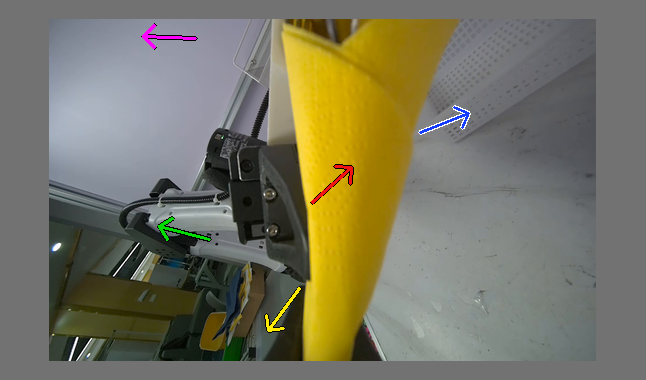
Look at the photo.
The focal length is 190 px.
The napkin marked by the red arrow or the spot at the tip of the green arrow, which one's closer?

the napkin marked by the red arrow

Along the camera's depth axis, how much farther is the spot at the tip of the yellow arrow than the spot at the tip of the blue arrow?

36.8 cm

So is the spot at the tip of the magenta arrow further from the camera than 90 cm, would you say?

no

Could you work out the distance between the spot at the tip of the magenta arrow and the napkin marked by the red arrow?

69.4 cm

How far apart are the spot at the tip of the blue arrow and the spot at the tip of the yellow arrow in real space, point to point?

80.5 cm

